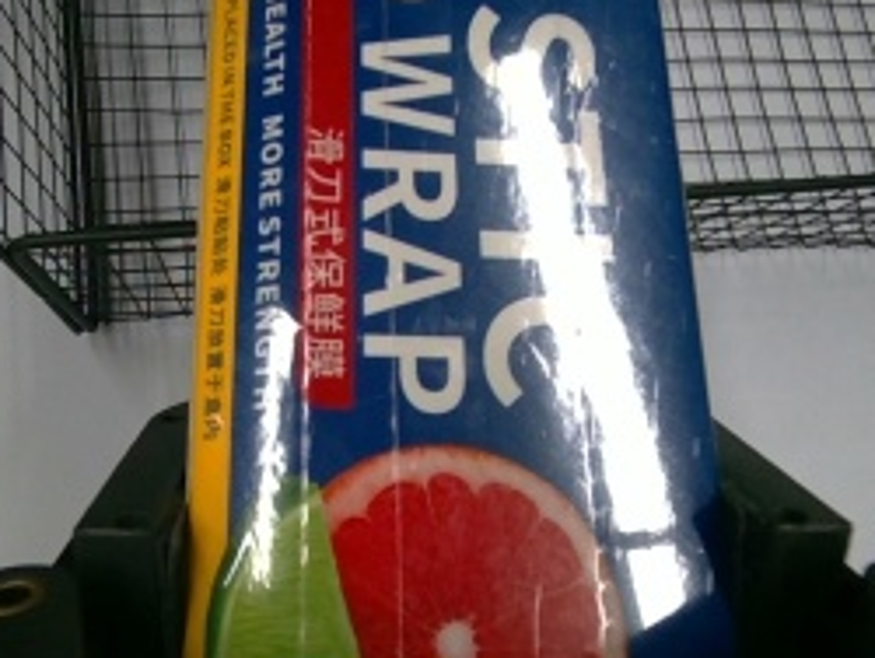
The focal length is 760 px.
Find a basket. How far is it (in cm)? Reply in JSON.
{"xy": [838, 134], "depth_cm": 29.0}
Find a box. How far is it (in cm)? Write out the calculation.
Pixel: (456, 327)
Edge pixels: (194, 395), (705, 395)
Apparent span = 705 - 194 = 511 px
Actual span ≈ 4.6 cm
Depth = focal length · actual span / apparent span = 760 · 4.6 / 511 = 6.8 cm
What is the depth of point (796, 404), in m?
0.270
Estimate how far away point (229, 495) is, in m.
0.065
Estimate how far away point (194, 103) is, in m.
0.268
